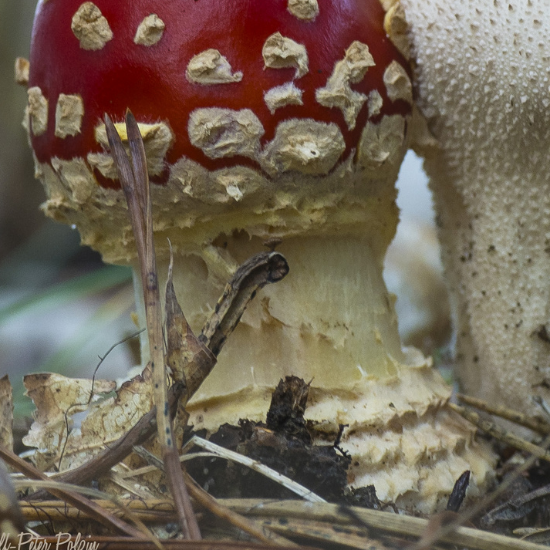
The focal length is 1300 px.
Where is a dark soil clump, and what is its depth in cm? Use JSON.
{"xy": [280, 456], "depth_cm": 15.1}
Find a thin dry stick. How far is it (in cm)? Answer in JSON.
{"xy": [152, 303], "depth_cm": 14.4}
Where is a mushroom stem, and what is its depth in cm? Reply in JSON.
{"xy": [335, 364], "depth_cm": 16.2}
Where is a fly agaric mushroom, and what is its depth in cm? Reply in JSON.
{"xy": [248, 156], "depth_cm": 15.2}
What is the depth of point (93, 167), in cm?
15.4
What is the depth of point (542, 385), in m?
0.173
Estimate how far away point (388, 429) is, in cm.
15.9
